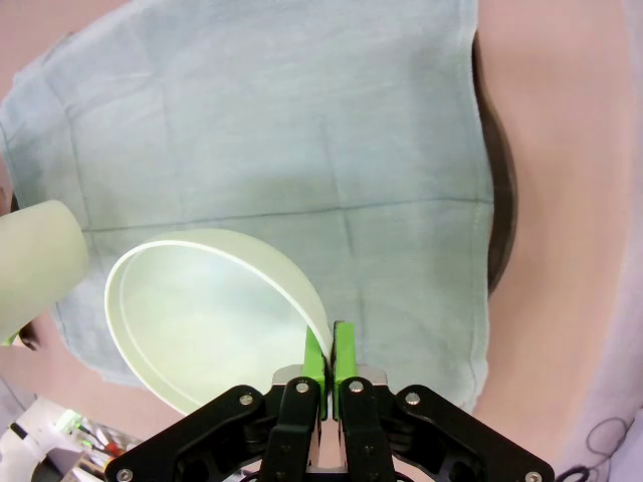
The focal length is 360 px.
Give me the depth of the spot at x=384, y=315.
Somewhere near 23.7 cm.
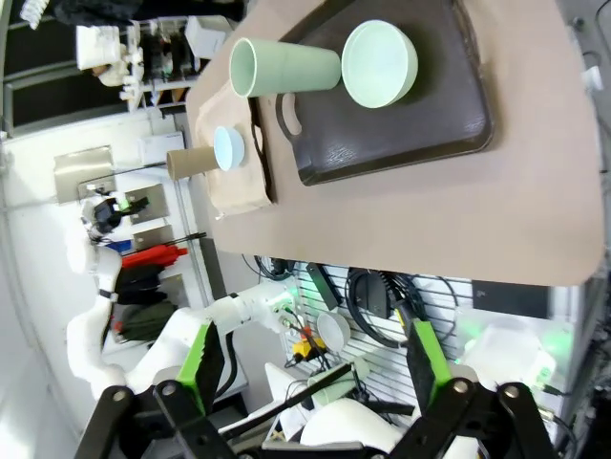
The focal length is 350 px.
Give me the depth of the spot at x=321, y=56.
Somewhere near 48.3 cm.
